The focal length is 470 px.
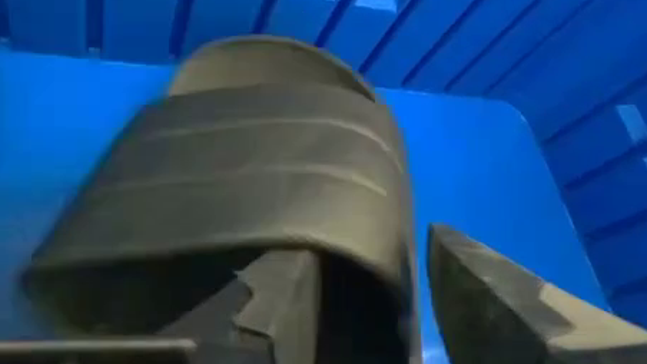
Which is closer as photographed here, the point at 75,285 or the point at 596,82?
the point at 75,285

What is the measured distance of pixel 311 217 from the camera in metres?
0.098

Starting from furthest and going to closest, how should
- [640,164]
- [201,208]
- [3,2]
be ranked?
[640,164]
[3,2]
[201,208]

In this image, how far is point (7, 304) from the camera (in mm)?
139

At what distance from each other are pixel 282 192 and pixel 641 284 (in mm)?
212

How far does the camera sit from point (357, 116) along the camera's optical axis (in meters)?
0.124

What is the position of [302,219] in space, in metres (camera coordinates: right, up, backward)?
(-0.004, -0.008, -0.097)

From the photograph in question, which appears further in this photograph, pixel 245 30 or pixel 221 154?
pixel 245 30

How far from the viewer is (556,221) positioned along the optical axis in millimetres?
253

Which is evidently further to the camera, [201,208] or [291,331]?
[201,208]

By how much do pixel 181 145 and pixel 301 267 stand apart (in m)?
0.054

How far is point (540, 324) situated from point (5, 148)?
168mm

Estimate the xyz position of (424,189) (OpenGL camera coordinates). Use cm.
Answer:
(4.9, -0.4, -22.6)

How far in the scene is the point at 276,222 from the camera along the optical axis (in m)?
0.096

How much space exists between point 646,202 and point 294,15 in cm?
19.3

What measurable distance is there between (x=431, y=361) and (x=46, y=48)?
194mm

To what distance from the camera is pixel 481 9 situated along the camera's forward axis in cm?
20.4

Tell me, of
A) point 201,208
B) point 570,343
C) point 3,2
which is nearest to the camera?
point 570,343

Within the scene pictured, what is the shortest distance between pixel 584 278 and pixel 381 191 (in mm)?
187

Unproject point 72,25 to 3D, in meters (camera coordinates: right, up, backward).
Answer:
(-0.091, 0.057, -0.166)

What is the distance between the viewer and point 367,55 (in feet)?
0.703

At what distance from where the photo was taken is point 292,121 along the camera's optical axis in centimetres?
11.9

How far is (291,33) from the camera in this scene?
19.2 centimetres
